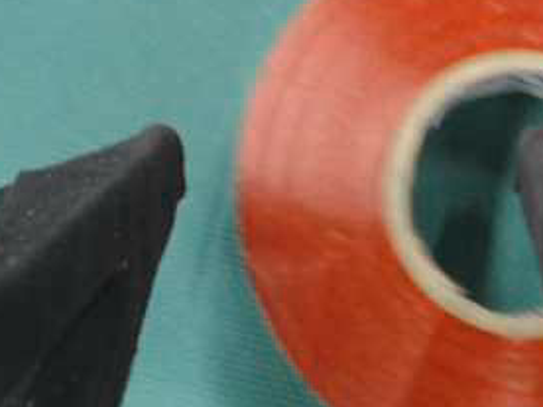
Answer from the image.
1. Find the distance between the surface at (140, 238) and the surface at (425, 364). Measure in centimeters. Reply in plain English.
About 4.2 cm, straight-line.
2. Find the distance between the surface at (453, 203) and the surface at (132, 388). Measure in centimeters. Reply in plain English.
About 5.2 cm, straight-line.
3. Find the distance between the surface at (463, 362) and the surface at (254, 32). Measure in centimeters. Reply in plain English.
About 5.7 cm, straight-line.
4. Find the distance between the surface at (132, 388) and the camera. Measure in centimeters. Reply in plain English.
18.3 cm or so.
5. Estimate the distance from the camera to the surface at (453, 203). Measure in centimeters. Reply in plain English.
18.1 cm or so.
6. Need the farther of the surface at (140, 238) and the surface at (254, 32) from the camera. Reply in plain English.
The surface at (254, 32) is further.
